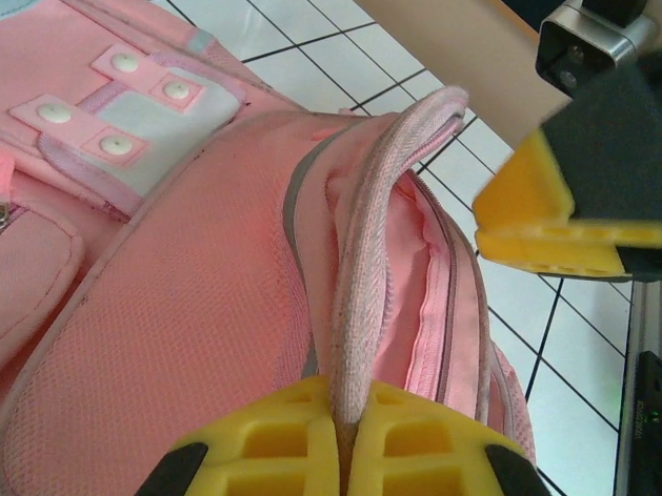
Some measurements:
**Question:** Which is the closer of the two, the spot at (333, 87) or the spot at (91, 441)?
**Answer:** the spot at (91, 441)

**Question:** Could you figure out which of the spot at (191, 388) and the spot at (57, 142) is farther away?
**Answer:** the spot at (57, 142)

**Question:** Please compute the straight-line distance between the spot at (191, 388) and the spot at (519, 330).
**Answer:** approx. 33.5 cm

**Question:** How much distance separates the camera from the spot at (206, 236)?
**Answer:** approx. 18.1 cm

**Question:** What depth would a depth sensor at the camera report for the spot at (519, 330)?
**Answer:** approx. 39.0 cm

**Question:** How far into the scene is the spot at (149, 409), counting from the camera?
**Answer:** approx. 14.2 cm

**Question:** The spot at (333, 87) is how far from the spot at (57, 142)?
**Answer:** approx. 31.9 cm

